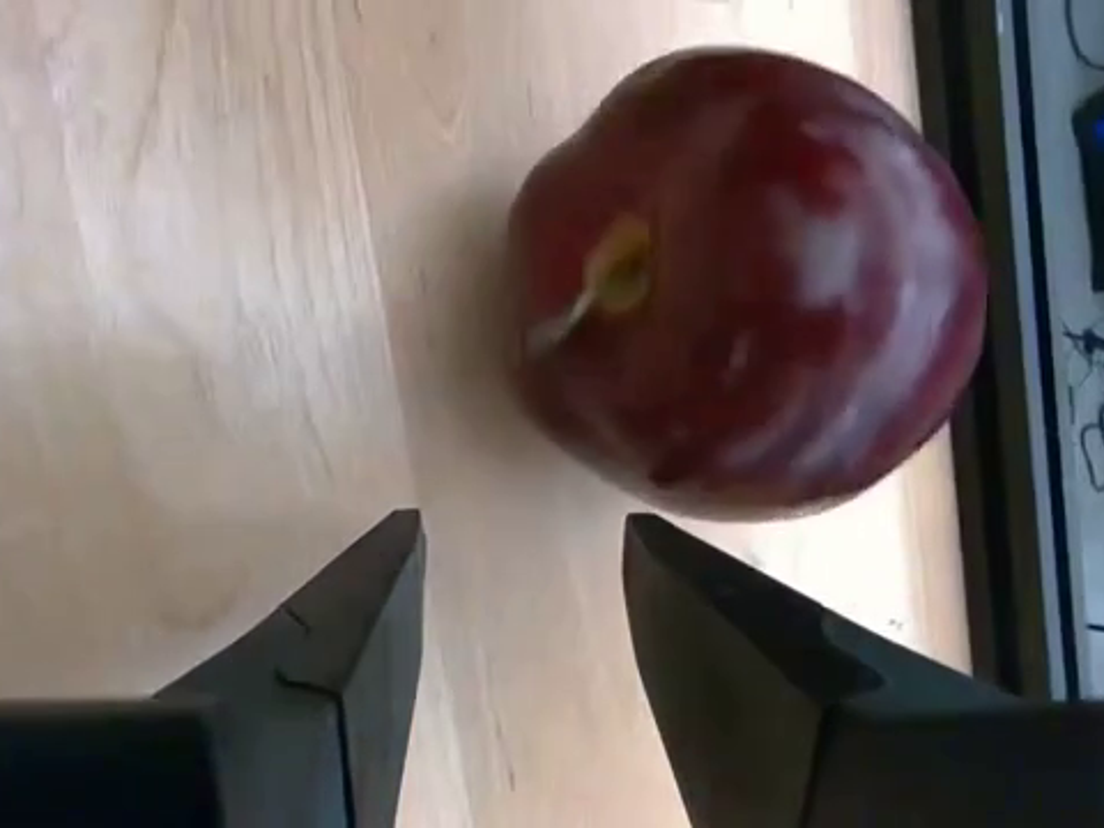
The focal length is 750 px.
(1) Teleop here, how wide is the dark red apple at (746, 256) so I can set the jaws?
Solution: About 6.7 centimeters across.
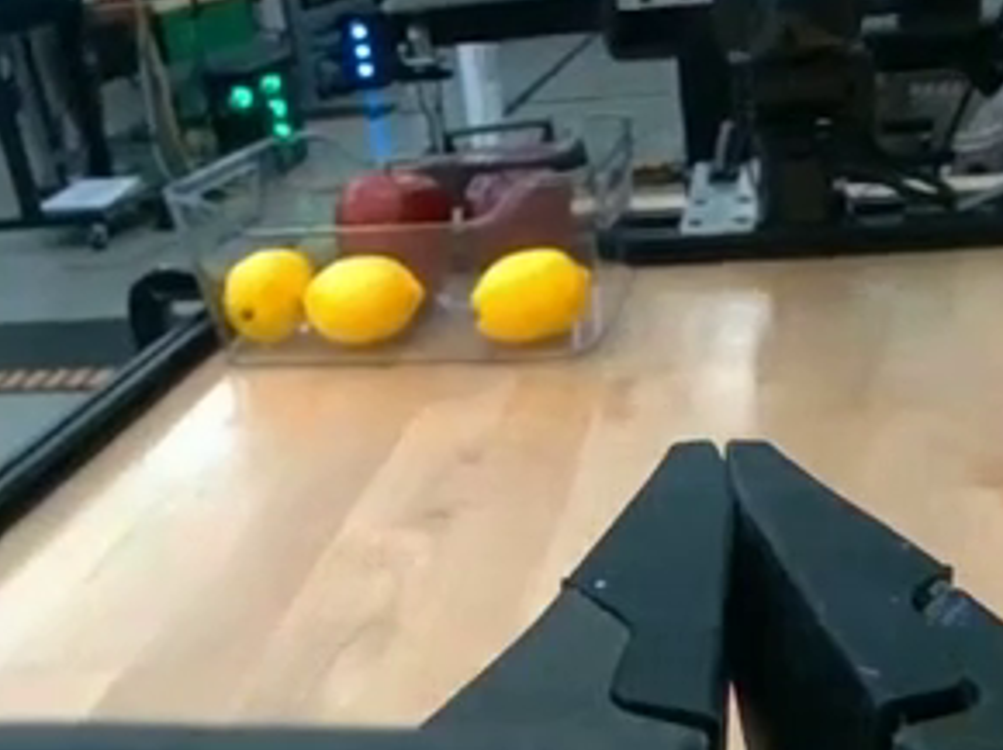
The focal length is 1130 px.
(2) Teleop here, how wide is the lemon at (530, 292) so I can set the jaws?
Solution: About 6.4 centimeters across.
